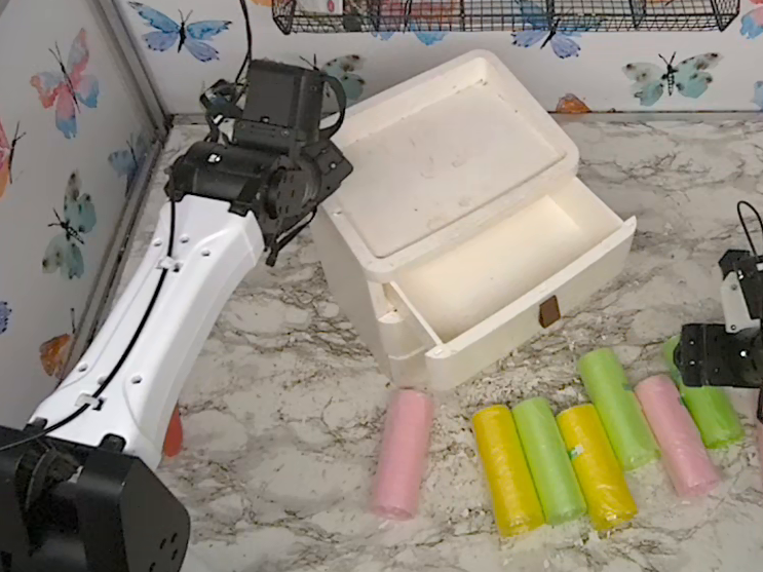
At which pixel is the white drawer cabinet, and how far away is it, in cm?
(462, 208), 81.2 cm
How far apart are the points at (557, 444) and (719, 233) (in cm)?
40.5
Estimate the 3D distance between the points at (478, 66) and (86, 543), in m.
0.633
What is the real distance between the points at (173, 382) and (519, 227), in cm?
47.6
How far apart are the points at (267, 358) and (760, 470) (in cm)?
60.3
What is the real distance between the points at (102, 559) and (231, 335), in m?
0.581
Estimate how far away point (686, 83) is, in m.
1.229
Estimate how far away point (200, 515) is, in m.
0.853
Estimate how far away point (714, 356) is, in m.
0.820
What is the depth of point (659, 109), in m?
1.277
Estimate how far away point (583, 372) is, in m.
0.942
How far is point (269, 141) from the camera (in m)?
0.609
